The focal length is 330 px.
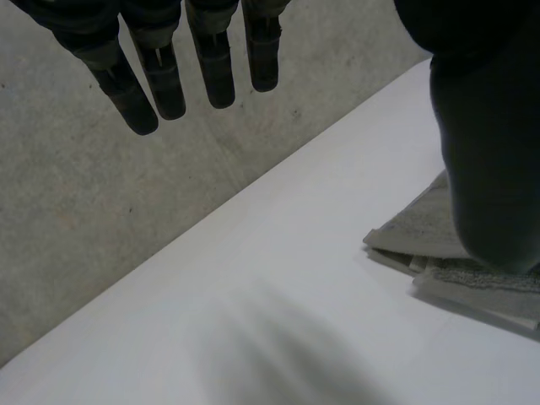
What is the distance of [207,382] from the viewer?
293mm

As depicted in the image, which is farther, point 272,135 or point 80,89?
point 272,135

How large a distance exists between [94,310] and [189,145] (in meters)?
0.35

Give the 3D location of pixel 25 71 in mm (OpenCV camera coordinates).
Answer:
(-396, -217, 530)

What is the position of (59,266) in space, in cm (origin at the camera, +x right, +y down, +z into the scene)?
(-38.0, 10.9, 59.0)

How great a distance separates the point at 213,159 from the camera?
695 mm

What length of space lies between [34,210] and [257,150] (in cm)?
43.6

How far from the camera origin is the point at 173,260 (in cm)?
58.4

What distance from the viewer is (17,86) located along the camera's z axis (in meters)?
0.53

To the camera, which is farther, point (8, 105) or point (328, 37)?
point (328, 37)

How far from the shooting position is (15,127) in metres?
0.53

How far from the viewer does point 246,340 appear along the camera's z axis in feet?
1.03

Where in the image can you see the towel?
[417, 232]

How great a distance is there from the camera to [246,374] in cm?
28.0

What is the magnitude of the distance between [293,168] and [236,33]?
0.30 metres

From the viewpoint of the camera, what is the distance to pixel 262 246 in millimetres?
462

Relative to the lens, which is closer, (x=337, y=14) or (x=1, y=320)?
(x=1, y=320)

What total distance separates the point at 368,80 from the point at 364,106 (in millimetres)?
96
